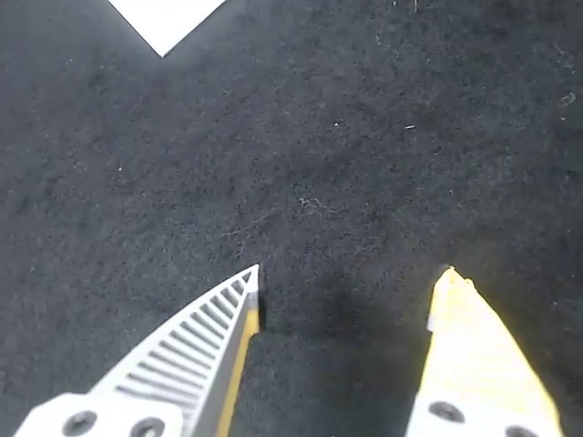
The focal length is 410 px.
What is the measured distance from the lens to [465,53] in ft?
0.519

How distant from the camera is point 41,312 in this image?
16.3cm

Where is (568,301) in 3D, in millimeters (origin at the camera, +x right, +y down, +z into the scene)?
(95, 29, 137)

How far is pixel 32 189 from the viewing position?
17.3cm

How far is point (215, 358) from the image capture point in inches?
3.61

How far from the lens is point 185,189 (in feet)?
0.537

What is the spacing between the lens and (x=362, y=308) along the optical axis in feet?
0.479

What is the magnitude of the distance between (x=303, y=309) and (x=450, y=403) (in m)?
0.079

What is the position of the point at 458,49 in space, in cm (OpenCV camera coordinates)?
(6.7, -6.2, 15.9)

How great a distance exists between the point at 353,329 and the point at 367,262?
0.024 m

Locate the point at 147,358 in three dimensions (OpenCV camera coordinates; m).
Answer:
(-0.029, 0.031, 0.089)

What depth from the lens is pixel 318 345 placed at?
0.479 ft

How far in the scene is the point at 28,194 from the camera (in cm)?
17.3

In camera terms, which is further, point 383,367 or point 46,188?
point 46,188

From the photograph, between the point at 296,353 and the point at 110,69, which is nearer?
the point at 296,353

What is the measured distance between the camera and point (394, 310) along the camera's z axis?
14.4 cm

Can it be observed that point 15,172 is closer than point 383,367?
No

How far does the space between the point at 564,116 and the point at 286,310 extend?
0.398 feet

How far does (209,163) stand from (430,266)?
92 mm

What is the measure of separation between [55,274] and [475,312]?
0.496 ft

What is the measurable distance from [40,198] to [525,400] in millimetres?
178
